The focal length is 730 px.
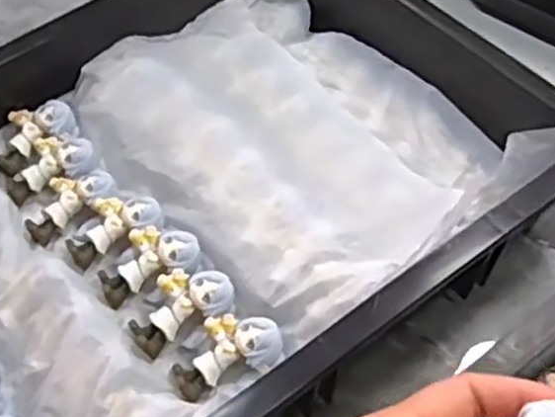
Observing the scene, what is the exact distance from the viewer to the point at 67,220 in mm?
461

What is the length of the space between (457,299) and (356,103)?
0.505 feet

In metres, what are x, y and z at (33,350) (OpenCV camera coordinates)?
(-0.140, 0.081, 0.410)

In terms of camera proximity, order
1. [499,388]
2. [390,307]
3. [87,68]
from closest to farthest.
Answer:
[499,388] < [390,307] < [87,68]

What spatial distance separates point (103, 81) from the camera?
1.663ft

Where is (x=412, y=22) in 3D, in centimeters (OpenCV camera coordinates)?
(9.7, -13.6, 54.2)

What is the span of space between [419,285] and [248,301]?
0.331 ft

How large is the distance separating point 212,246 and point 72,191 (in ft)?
0.34

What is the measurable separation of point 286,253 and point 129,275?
9.3 cm

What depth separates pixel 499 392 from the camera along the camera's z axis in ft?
0.89

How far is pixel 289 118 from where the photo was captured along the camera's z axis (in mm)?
515

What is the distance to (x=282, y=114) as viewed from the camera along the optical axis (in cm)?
52.1

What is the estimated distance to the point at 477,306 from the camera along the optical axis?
0.47 meters

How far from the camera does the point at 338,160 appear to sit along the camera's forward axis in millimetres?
491

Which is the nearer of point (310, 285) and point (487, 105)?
point (310, 285)

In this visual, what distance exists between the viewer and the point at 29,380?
1.325ft

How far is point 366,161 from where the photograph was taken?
49.6 centimetres

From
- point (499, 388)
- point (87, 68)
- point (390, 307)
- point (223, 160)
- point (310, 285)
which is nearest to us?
point (499, 388)

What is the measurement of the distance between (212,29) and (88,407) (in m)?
0.31

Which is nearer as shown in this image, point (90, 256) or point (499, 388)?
point (499, 388)

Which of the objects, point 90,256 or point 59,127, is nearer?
point 90,256

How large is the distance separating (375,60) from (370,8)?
0.06 meters

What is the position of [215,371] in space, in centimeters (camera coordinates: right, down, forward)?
(-3.4, 8.9, 39.9)
